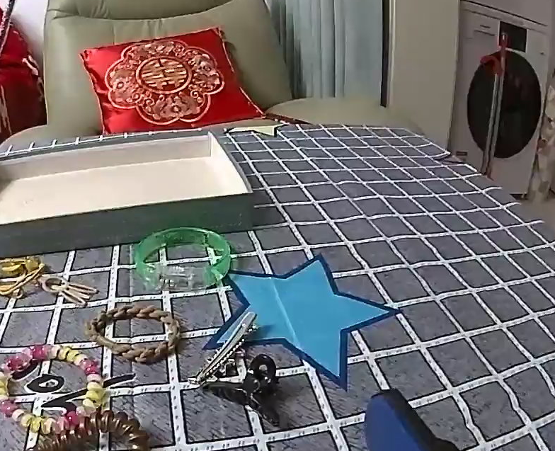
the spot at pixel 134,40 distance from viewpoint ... 119.5 centimetres.
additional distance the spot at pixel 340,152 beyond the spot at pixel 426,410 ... 38.8 centimetres.
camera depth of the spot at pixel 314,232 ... 39.1 centimetres.
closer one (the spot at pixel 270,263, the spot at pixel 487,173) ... The spot at pixel 270,263.
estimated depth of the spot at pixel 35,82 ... 141.3 centimetres.
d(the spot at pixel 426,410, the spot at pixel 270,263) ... 17.0 centimetres.
